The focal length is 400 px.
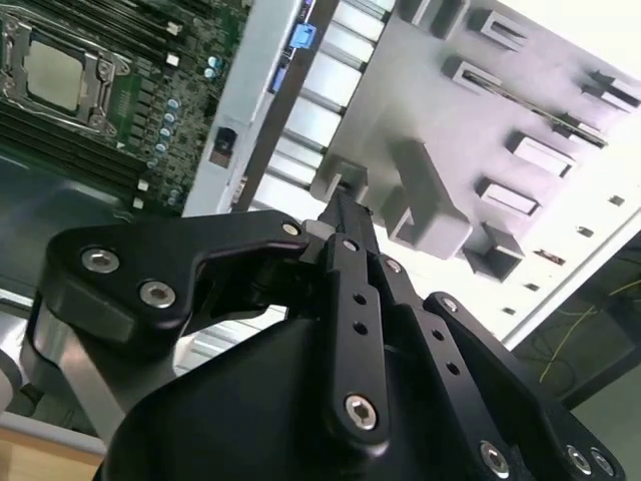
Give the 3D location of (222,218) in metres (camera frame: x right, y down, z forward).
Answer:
(-0.026, -0.005, 0.106)

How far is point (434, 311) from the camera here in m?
0.120

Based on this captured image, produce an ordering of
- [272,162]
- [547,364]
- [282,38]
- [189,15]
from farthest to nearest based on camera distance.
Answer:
[547,364], [272,162], [189,15], [282,38]

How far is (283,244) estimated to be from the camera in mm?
110

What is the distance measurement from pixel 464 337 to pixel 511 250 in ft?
0.941

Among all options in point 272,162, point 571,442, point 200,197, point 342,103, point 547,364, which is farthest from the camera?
point 547,364

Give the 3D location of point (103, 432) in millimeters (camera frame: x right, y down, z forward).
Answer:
(-37, 33, 67)

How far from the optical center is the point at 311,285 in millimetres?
116

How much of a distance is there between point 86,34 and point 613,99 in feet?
1.340

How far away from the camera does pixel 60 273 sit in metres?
0.069

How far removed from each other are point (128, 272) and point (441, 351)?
0.225ft

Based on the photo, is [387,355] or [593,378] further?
[593,378]

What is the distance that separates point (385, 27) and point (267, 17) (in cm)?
17.7

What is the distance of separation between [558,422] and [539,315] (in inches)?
16.68

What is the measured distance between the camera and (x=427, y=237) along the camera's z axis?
0.784ft

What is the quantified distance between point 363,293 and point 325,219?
0.062 meters

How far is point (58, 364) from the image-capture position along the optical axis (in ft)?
0.252

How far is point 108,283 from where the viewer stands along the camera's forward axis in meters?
0.071

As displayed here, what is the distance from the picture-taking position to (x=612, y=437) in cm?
158.7

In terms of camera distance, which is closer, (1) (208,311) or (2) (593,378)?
(1) (208,311)

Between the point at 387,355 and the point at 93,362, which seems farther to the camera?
the point at 387,355

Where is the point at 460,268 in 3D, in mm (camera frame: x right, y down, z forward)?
(152, 33, 428)

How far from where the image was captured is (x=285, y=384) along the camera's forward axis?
0.073m
